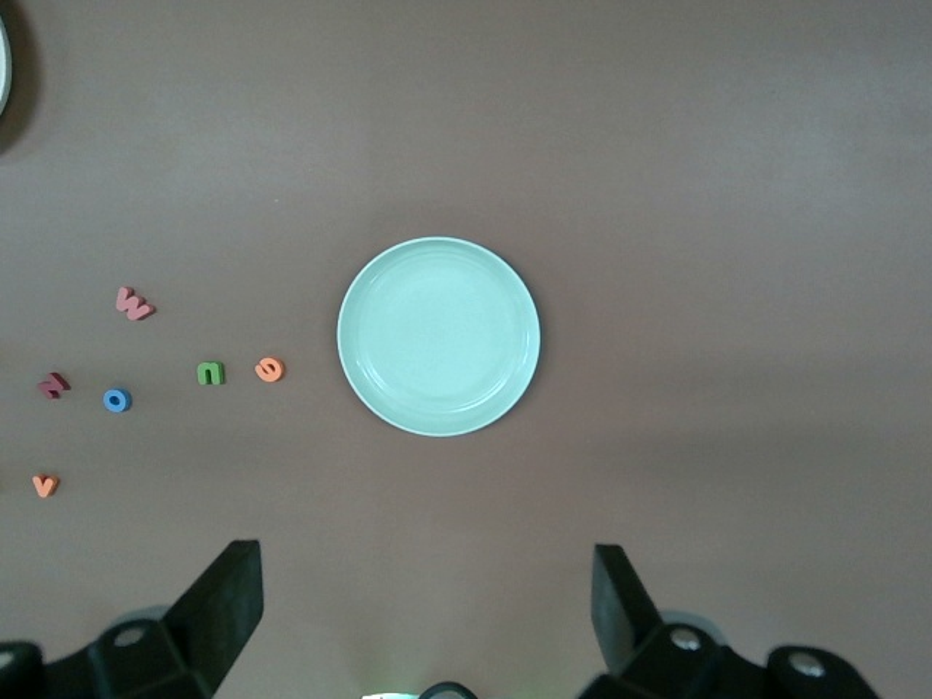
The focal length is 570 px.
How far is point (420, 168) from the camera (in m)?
0.544
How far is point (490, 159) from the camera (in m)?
0.539
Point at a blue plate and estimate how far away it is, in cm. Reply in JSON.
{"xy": [439, 328], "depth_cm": 57.0}
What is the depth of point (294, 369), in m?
0.591
